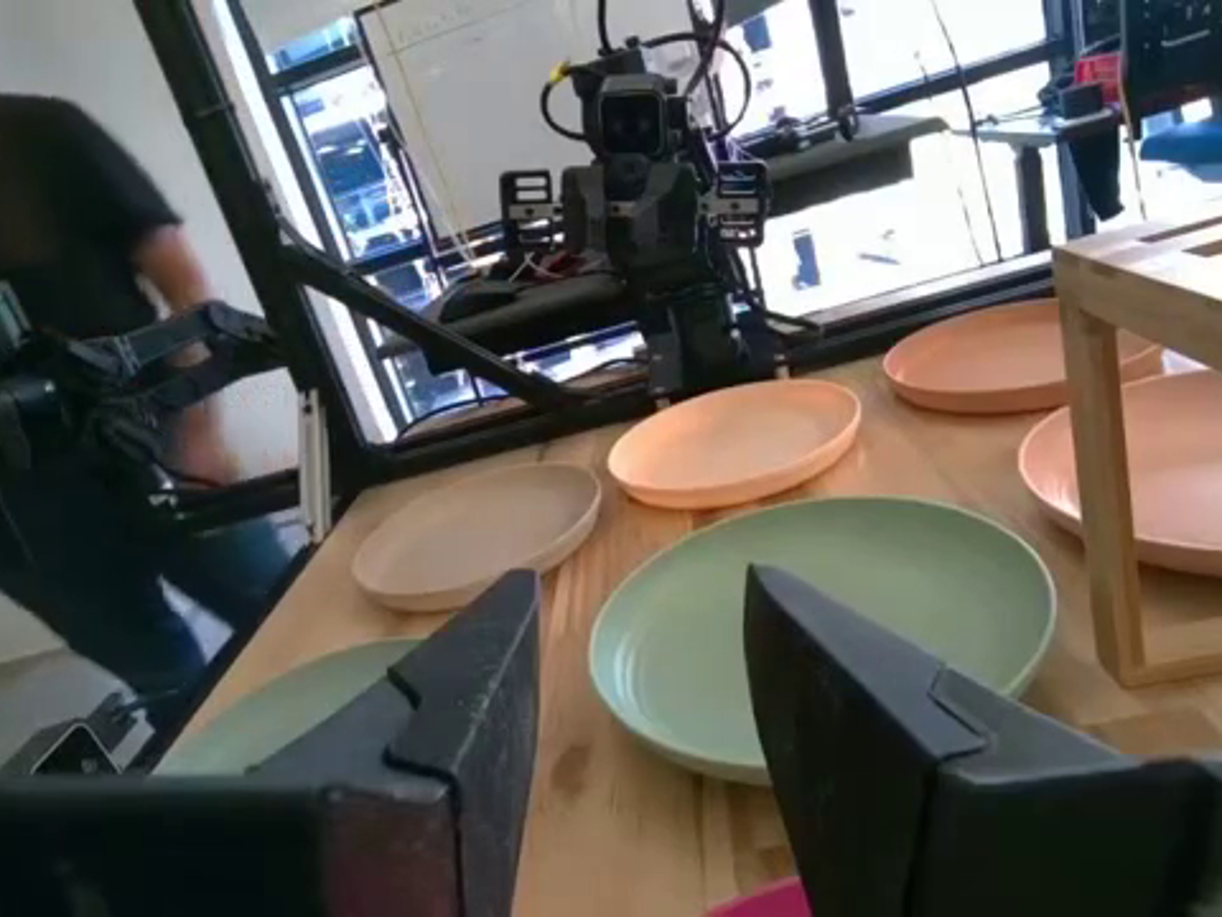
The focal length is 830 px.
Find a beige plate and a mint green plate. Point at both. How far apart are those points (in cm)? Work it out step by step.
Beige plate: at (507, 520), depth ≈ 62.6 cm
Mint green plate: at (910, 559), depth ≈ 40.4 cm
Difference in the image plane ≈ 21.3 cm
Depth difference = 62.6 − 40.4 = 22.2 cm
Distance = √(difference in the image plane² + depth difference²) = √(21.3² + 22.2²) = 30.8 cm
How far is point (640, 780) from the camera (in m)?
0.342
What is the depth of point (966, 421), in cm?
55.4
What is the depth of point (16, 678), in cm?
278.2
